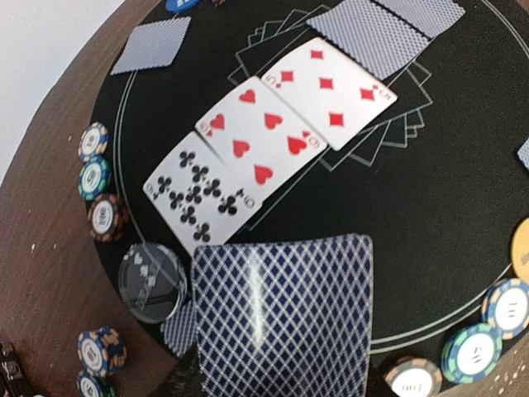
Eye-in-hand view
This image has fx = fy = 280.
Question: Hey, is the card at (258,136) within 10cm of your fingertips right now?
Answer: no

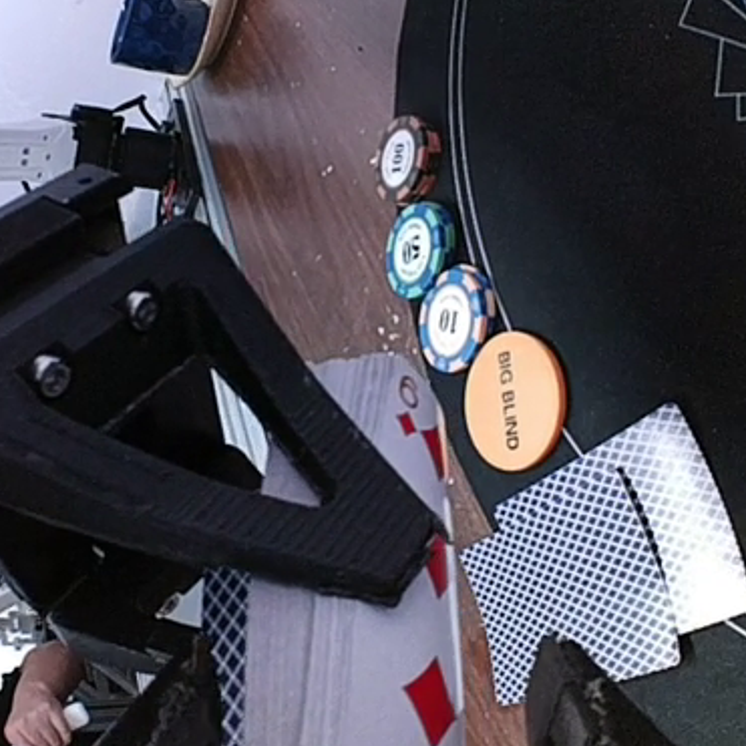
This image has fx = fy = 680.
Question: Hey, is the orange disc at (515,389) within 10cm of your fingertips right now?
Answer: no

